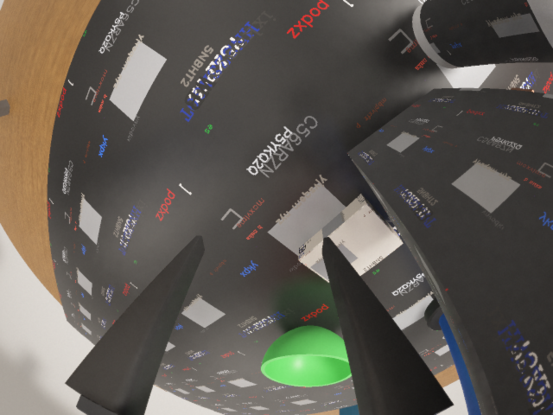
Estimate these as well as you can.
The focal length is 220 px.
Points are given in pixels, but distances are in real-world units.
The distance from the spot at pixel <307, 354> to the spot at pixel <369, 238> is 147 millimetres.
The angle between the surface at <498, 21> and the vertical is 0°.
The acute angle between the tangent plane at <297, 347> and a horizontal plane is 84°.
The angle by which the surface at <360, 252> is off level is 0°.
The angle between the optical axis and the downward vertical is 27°.
